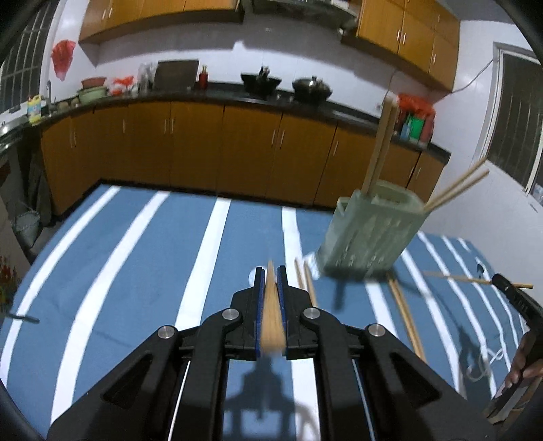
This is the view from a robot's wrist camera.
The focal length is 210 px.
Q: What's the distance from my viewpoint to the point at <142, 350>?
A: around 0.049 m
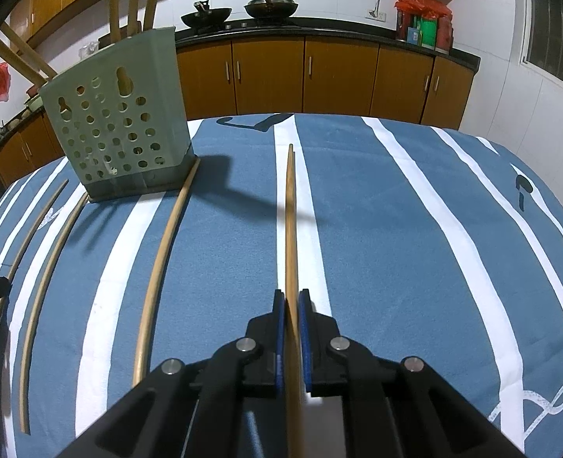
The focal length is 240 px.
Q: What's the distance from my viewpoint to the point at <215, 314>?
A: around 0.128 m
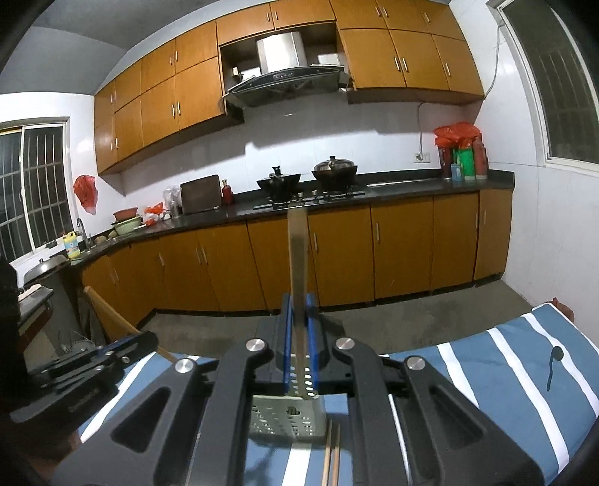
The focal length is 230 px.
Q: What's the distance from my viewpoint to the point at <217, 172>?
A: around 1.928 m
